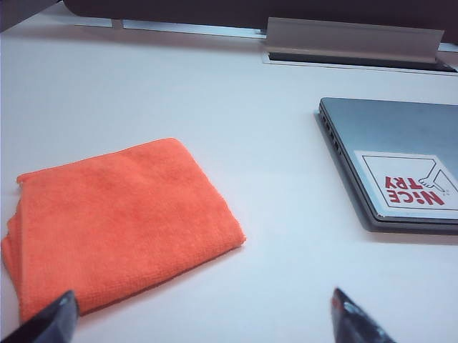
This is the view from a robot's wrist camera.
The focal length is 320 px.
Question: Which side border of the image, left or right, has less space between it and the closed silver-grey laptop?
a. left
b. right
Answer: b. right

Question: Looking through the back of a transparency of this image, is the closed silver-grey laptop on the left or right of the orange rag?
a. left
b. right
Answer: a. left

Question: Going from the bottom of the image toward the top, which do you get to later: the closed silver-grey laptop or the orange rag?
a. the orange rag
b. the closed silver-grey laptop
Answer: b. the closed silver-grey laptop

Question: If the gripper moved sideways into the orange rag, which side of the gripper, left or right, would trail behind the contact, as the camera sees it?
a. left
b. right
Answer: b. right

